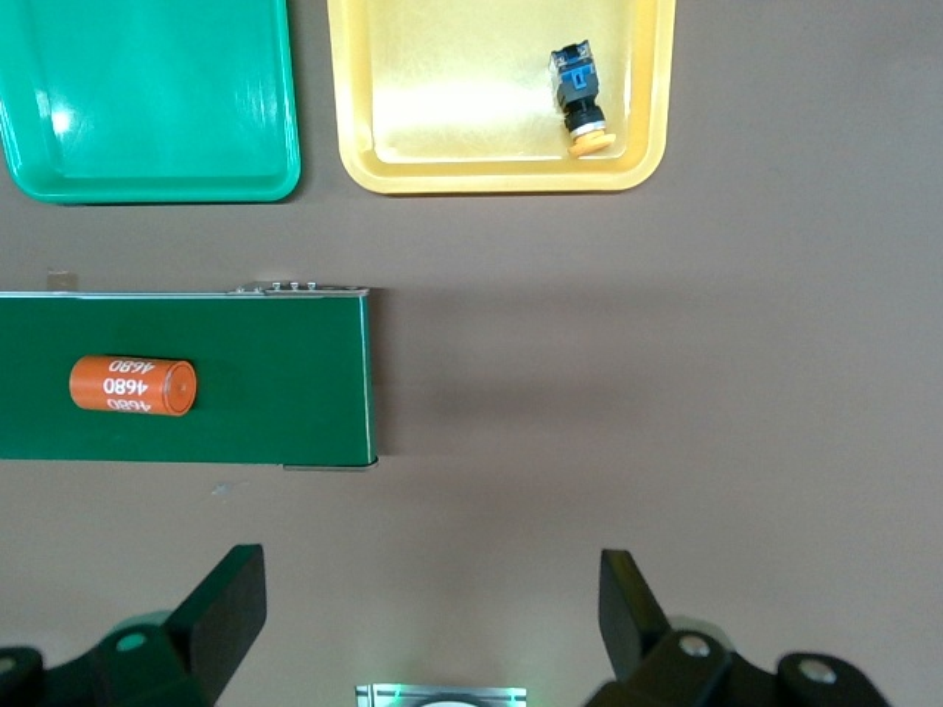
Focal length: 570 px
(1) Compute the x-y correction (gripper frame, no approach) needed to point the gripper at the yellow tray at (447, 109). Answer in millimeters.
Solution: It's 10 mm to the left and 229 mm up.
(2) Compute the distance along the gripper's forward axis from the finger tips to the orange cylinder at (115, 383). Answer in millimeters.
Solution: Close to 299 mm.
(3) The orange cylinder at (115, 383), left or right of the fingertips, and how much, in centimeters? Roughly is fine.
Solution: 28 cm to the left, more or less.
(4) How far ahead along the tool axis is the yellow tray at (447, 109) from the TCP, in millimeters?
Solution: Close to 344 mm.
